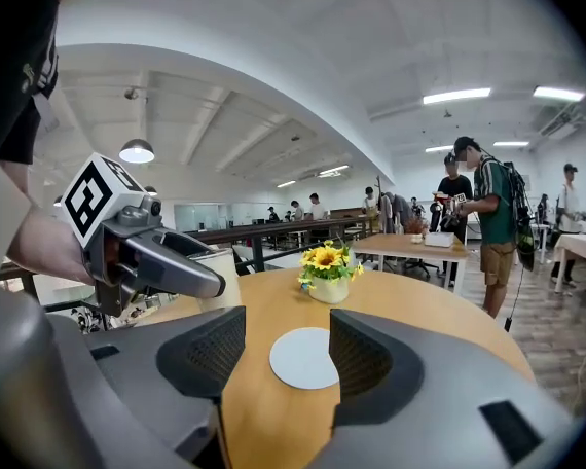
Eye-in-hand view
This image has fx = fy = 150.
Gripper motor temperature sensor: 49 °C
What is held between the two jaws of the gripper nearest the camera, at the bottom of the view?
Nothing; the jaws are open and empty.
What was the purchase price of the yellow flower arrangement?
The price of the flower arrangement cannot be determined from the photo.
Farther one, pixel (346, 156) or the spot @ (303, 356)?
pixel (346, 156)
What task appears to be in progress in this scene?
A pair of grippers appears to be handling items on a round wooden table, with one of them grasping a pale cylindrical object.
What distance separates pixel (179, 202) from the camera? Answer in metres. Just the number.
5.09
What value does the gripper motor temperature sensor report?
49 °C
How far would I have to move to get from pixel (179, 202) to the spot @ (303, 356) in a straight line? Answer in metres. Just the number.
6.66
